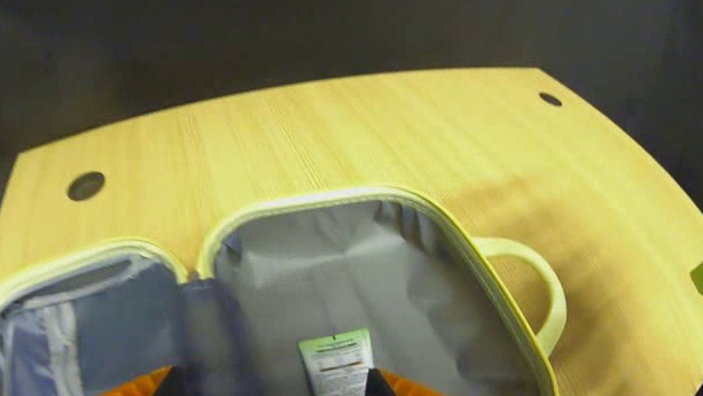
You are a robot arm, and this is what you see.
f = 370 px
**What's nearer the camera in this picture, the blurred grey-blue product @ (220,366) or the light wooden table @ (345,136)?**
the blurred grey-blue product

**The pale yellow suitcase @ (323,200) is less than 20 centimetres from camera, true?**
nope

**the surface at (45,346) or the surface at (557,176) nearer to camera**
the surface at (45,346)

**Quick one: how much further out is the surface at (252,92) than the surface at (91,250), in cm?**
roughly 32.7 centimetres

